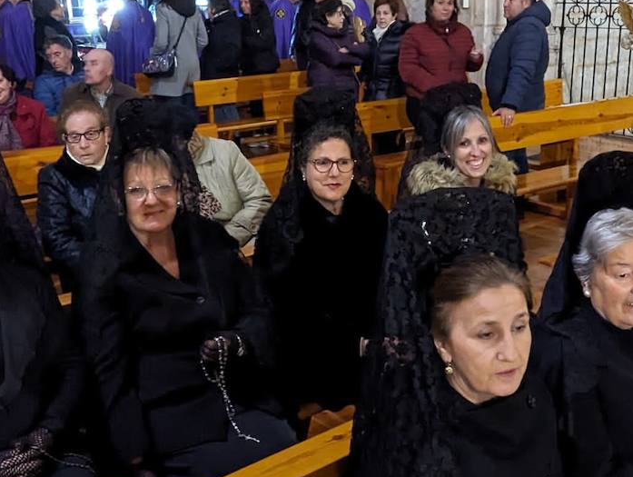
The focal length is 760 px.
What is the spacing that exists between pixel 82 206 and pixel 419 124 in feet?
5.21

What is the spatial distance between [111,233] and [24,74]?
6.87 metres

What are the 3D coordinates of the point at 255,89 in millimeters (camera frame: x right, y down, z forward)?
(-550, -1375, 7101)

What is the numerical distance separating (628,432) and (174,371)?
1340mm

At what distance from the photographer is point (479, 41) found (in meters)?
9.05

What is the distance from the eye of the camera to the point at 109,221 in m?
2.35

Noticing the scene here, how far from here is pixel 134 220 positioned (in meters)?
2.38

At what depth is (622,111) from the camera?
237 inches

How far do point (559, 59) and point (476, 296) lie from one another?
8.06m

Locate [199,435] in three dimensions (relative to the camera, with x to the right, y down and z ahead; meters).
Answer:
(-0.36, 0.61, 2.40)

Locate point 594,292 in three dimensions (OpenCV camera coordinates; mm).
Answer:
(691, 133, 1853)

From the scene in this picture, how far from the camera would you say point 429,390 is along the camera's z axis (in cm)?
150

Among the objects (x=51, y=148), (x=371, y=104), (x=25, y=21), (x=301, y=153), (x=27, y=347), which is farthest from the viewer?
(x=25, y=21)

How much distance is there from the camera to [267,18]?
769 cm

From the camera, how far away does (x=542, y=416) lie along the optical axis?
1624 mm

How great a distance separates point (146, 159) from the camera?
2364 mm

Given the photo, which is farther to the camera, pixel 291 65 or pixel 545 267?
pixel 291 65

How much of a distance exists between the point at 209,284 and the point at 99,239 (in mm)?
366

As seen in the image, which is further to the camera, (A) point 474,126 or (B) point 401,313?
(A) point 474,126

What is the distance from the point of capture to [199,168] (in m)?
3.57

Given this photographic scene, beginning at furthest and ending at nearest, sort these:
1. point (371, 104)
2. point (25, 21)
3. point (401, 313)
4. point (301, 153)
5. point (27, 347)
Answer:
point (25, 21) > point (371, 104) > point (301, 153) > point (27, 347) > point (401, 313)

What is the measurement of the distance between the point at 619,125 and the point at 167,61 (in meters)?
3.65

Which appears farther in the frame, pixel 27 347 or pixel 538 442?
pixel 27 347
